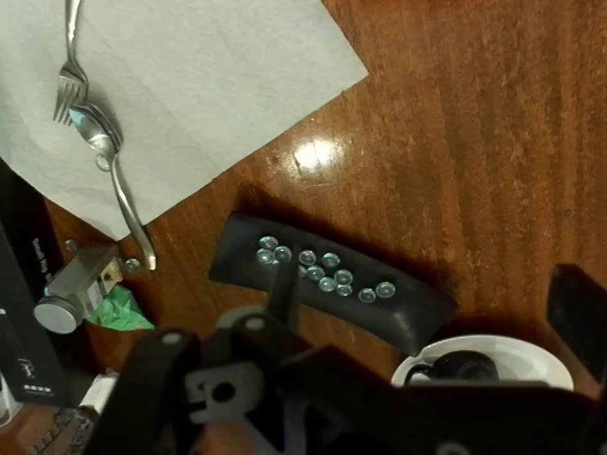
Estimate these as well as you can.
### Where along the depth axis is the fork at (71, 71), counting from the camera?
43.3 cm

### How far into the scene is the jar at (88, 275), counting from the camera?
50.6 cm

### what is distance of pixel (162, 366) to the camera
9.9 cm

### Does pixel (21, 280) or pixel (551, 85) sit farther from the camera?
pixel (21, 280)

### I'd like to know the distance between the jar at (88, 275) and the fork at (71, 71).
20.5 cm

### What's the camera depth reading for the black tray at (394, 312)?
50.9 cm

